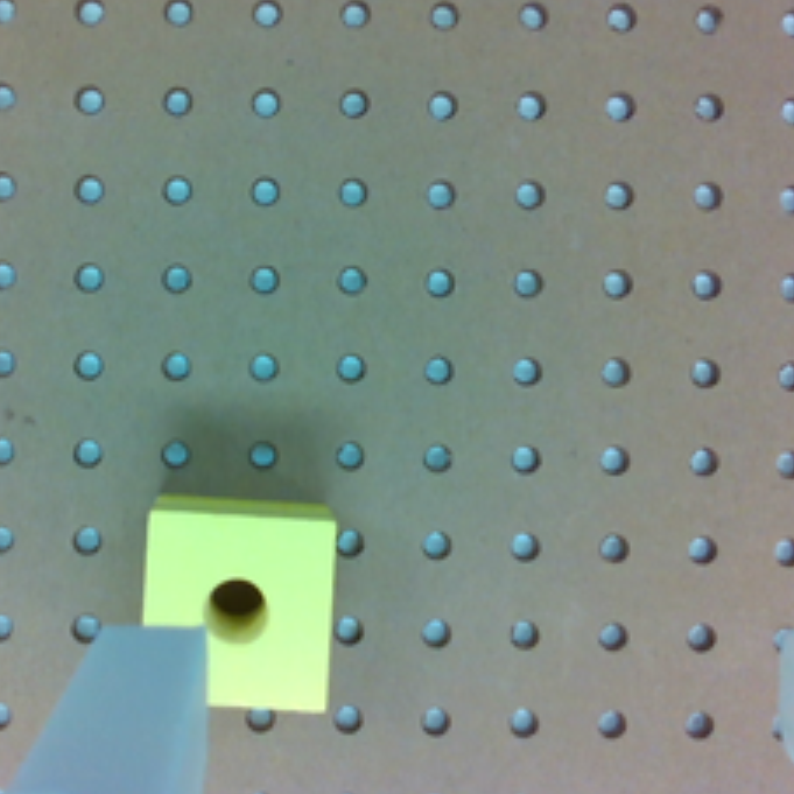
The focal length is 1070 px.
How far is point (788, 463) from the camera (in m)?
0.310
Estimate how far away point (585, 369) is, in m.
0.309
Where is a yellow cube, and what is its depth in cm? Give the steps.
Pixel: (243, 568)
Edge pixels: (232, 704), (243, 501)
Apparent size = sqrt((243 - 232)^2 + (704 - 501)^2) = 203 px
Real size ≈ 5.3 cm
Distance from the camera = focal length * real size / apparent size = 1070 * 5.3 / 203 = 27.9 cm
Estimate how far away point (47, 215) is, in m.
0.308
